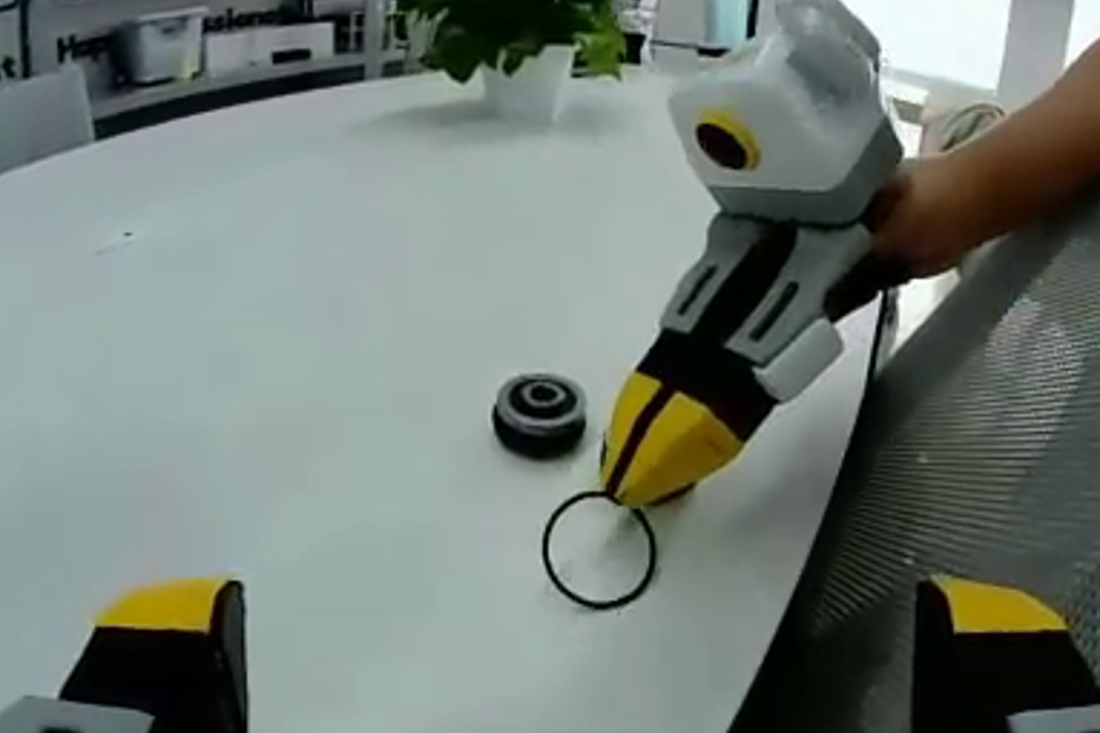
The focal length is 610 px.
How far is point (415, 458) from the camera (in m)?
0.26
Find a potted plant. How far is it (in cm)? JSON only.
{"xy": [518, 10], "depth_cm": 81.6}
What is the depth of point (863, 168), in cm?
19.7
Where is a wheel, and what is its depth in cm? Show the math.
Pixel: (538, 415)
Edge pixels: (492, 416), (587, 416)
Size in the image = 587 - 492 = 95 px
Actual size ≈ 4.3 cm
Distance from the camera = focal length · actual size / size in the image = 610 · 4.3 / 95 = 27.6 cm
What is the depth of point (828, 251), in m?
0.21
